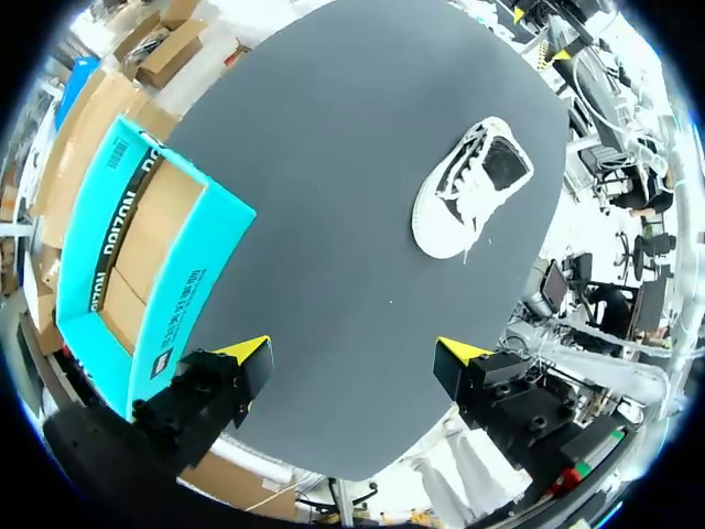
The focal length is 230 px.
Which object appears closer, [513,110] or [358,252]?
[358,252]

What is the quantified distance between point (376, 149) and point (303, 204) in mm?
132

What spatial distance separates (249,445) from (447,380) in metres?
0.440

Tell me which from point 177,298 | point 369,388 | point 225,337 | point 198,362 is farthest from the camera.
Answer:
point 369,388

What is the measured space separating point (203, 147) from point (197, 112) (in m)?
0.081

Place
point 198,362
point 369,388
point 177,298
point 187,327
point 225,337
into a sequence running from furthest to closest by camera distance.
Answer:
point 369,388 > point 225,337 > point 187,327 > point 177,298 > point 198,362

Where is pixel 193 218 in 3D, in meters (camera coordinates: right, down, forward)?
(-0.130, -0.032, 0.153)

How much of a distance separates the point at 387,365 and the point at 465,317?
147mm

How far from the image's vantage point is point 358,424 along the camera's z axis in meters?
0.326

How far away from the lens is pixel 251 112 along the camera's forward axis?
0.285m

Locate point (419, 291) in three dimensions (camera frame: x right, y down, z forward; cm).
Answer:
(9.3, 4.7, 32.7)

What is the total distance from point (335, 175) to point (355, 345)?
0.789 ft

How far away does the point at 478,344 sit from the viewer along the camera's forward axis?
1.139 feet

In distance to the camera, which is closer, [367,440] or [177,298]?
[177,298]

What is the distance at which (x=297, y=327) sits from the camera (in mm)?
307

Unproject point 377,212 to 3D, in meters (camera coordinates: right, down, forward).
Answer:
(0.031, -0.064, 0.315)

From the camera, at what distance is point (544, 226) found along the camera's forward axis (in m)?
0.360

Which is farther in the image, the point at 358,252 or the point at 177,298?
the point at 358,252

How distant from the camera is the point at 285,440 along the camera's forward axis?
1.020ft

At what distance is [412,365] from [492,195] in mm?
273

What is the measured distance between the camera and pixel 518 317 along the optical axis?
41.83 inches

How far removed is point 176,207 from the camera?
269mm

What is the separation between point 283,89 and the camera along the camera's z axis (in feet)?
0.948
